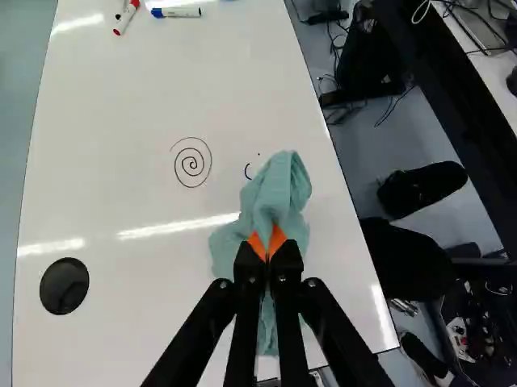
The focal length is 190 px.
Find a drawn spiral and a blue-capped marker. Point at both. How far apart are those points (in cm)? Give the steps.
Drawn spiral: pixel (191, 151), depth ≈ 36.6 cm
Blue-capped marker: pixel (171, 11), depth ≈ 45.2 cm
Difference across the image ≈ 37.5 cm
Depth difference = 45.2 - 36.6 = 8.6 cm
Straight-line distance = √(difference across the image² + depth difference²) = √(37.5² + 8.6²) = 38.5 cm
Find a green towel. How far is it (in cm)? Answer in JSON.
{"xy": [275, 197], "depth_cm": 19.2}
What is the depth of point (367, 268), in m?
0.313
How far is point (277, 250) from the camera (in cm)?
15.5
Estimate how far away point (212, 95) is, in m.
0.399
